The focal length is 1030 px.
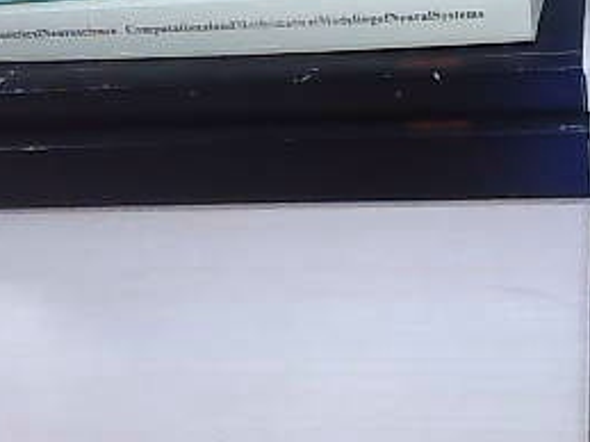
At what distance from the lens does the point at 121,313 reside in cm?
37.2

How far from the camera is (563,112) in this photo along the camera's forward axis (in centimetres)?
36.1

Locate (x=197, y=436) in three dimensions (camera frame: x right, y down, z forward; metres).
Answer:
(-0.028, 0.062, 0.319)

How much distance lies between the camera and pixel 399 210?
38.6 centimetres

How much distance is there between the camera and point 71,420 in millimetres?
336

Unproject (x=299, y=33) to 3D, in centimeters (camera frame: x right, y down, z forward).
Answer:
(0.1, -7.2, 39.4)

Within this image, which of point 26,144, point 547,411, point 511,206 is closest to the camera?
point 547,411

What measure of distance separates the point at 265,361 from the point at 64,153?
0.440 ft

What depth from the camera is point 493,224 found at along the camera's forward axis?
368 millimetres

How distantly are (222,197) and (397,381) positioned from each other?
0.124m

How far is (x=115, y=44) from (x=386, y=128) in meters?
0.117

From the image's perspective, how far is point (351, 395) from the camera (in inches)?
12.49

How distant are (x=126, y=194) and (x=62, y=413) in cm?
10.7

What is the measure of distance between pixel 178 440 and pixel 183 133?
0.431 ft

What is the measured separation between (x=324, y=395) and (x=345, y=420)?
12 millimetres

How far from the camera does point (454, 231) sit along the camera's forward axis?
1.212 ft

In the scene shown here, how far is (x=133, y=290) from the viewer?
1.254 ft

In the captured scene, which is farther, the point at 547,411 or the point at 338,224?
the point at 338,224

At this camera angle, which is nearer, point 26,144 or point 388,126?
point 388,126

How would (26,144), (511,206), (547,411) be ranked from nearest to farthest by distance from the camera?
(547,411)
(511,206)
(26,144)

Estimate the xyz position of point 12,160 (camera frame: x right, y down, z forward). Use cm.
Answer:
(-11.0, -2.5, 42.8)

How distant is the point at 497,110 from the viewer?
0.369 meters
